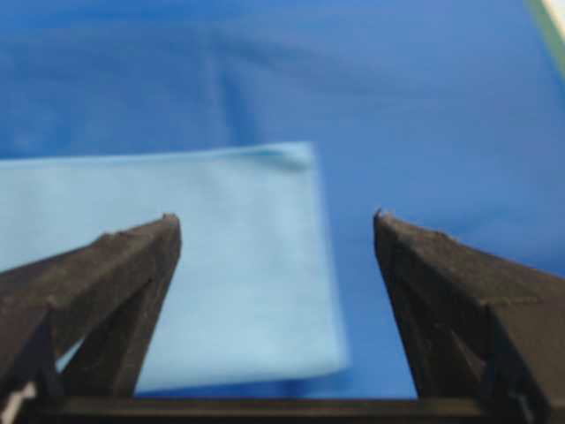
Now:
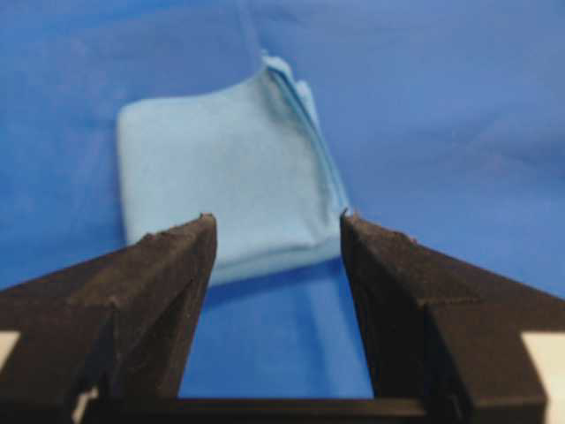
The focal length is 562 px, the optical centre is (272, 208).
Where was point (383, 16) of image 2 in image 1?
[376, 75]
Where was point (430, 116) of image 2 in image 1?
[416, 212]
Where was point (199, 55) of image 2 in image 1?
[155, 89]
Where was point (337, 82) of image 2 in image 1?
[314, 152]
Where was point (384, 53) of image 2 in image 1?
[372, 123]
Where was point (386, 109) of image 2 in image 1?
[366, 196]
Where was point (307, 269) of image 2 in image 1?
[253, 392]
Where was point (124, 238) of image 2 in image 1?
hidden
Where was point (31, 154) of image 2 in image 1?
out of view
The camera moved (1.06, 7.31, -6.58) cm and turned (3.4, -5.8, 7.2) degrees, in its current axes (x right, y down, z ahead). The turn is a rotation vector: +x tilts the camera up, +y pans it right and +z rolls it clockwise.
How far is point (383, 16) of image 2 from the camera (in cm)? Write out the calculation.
Same point in image 1: (376, 75)
Lens distortion: small
Without the rotation = (376, 75) rotated by (-3.4, 5.8, -7.2) degrees = (418, 91)
Parallax in y = 91 − 16 = 75 px
Pixels from centre = 91 − 208 = -117 px
Depth = (focal length × move down − pixels from centre × move ahead) / parallax = (562 × 7.31 − (-117) × (-6.58)) / 75 = (4108.22 − 769.86) / 75 = 3338.36 / 75 = 44.5 cm
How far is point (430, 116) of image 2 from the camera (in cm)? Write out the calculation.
Same point in image 1: (416, 212)
Lens distortion: small
Without the rotation = (416, 212) rotated by (-3.4, 5.8, -7.2) degrees = (480, 224)
Parallax in y = 224 − 116 = 108 px
Pixels from centre = 224 − 208 = 16 px
Depth = (focal length × move down − pixels from centre × move ahead) / parallax = (562 × 7.31 − 16 × (-6.58)) / 108 = (4108.22 − (-105.28)) / 108 = 4213.5 / 108 = 39.0 cm
